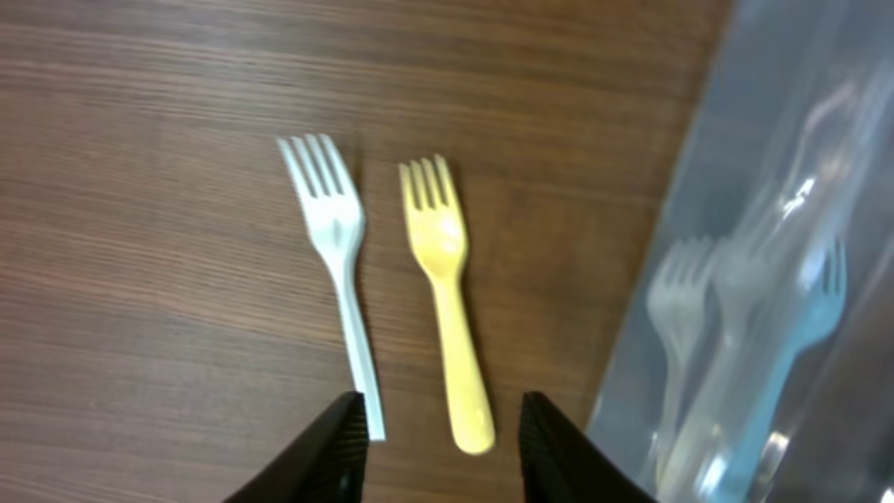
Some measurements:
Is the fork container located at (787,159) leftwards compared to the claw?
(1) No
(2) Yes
(1) No
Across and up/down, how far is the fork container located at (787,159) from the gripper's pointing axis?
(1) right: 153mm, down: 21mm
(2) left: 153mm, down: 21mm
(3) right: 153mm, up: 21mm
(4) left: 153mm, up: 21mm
(3) right: 153mm, up: 21mm
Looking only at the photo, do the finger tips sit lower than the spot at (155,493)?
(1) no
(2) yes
(1) no
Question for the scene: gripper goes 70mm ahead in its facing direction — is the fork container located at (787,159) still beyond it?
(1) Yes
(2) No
(1) Yes
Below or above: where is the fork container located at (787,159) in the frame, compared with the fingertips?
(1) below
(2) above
(2) above
